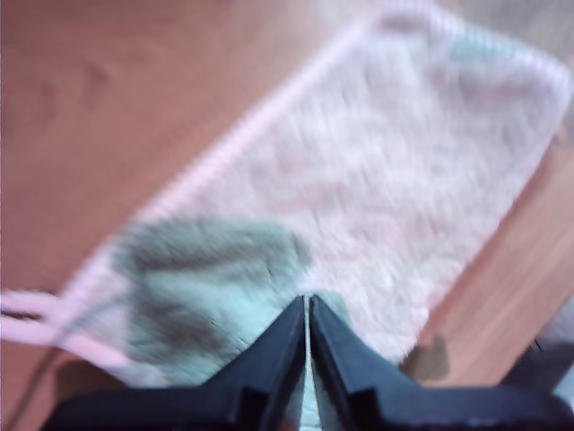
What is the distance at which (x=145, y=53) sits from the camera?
252mm

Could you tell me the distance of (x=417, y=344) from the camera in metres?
0.203

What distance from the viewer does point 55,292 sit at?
0.653ft

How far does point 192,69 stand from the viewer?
251 millimetres

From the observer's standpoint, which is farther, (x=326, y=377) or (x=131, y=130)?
(x=131, y=130)

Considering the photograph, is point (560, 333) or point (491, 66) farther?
point (491, 66)

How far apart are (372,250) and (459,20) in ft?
0.596

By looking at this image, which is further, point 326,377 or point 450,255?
point 450,255

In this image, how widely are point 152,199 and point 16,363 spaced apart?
98 millimetres

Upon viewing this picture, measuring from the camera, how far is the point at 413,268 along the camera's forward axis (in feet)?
0.701

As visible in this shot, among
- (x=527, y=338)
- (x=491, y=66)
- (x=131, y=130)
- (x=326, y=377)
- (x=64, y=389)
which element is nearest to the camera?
(x=326, y=377)

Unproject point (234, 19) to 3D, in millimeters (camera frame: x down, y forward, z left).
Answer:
(-131, 266, 38)

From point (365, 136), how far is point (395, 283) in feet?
0.278

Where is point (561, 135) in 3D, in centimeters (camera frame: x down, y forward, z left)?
(-5.3, 25.2, -16.7)

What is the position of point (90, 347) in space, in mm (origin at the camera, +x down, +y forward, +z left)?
(57, 184, 92)

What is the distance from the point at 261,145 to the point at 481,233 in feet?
0.431

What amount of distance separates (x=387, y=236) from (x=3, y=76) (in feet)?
0.791

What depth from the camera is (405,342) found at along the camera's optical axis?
191mm

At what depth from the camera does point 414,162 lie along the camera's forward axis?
232 mm

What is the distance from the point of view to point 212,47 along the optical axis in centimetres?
25.8

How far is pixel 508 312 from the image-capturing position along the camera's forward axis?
0.695 feet

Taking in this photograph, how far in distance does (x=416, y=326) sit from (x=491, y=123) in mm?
139

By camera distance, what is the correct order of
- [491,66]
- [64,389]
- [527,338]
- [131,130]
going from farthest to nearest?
[491,66], [131,130], [527,338], [64,389]
